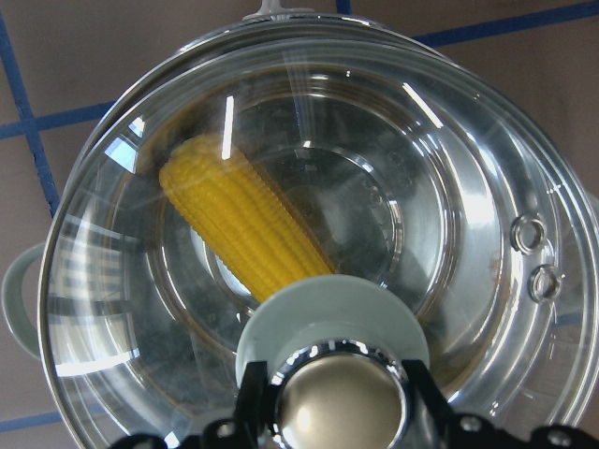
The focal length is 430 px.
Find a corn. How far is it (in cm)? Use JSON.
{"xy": [227, 201], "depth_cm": 23.3}
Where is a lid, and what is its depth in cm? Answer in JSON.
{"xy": [300, 147], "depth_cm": 25.4}
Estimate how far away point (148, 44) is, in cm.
30.2
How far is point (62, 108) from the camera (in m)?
0.31
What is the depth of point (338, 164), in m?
0.27
